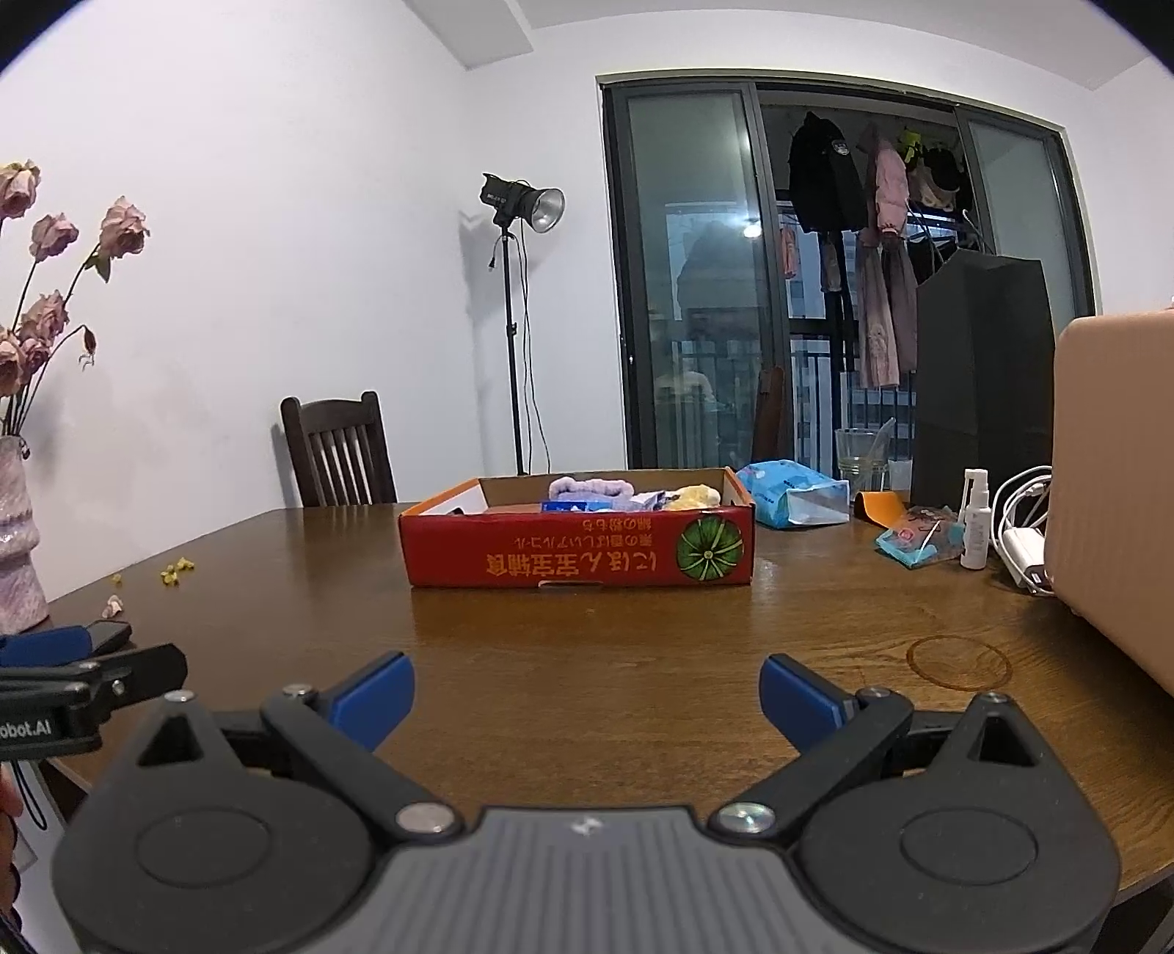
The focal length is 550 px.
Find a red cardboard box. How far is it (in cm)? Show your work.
Pixel: (486, 531)
Opposite edges: (400, 533), (753, 525)
Span in pixels = √((753 - 400)² + (533 - 525)²) = 353 px
Real span ≈ 31.7 cm
Distance = focal length × real span / span in pixels = 550 × 31.7 / 353 = 49.4 cm
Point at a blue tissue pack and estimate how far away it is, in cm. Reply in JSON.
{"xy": [792, 494], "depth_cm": 60.8}
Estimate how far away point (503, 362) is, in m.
2.12
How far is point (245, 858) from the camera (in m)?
0.04
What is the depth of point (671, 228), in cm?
200.2
